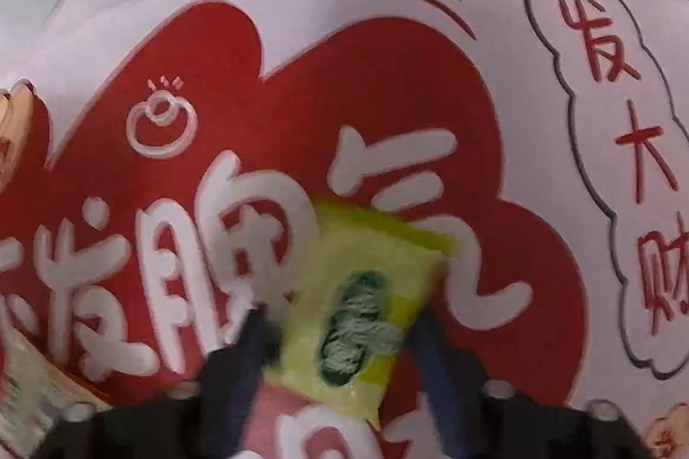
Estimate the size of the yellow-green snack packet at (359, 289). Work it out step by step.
Actual size ≈ 6.4 cm
Edge pixels: (315, 400), (389, 215)
Apparent size = sqrt((389 - 315)^2 + (400 - 215)^2) = 199 px
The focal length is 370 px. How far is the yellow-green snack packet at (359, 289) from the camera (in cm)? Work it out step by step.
Depth = focal length * actual size / apparent size = 370 * 6.4 / 199 = 11.9 cm
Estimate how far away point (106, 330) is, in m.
0.130
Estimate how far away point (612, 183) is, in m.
0.126
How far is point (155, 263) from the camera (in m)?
0.132
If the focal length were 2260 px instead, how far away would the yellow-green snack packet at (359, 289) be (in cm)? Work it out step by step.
Depth = focal length * actual size / apparent size = 2260 * 6.4 / 199 = 72.7 cm
